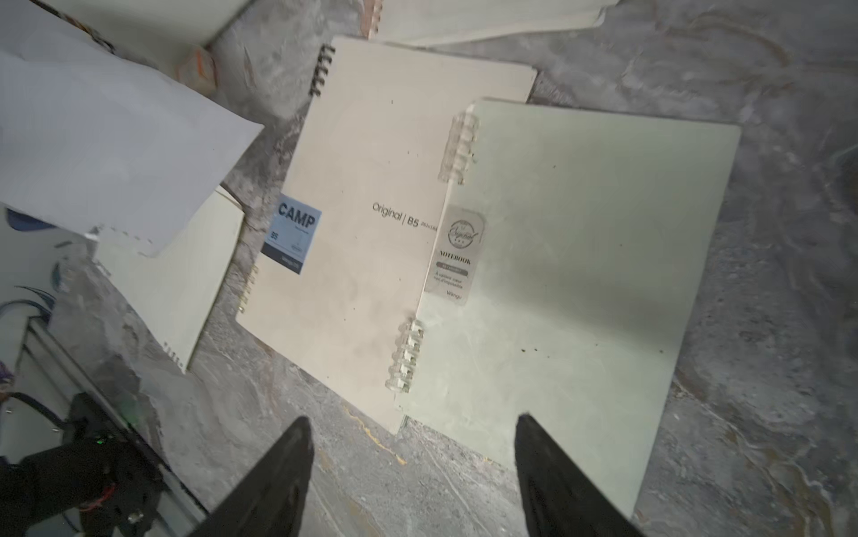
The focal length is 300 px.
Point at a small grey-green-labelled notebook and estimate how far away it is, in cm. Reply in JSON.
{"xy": [580, 257], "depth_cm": 19.1}
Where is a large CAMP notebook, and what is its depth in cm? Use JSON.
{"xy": [371, 185], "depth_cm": 25.3}
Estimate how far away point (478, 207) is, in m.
0.22
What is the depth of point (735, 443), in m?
0.16
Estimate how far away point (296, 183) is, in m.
0.28
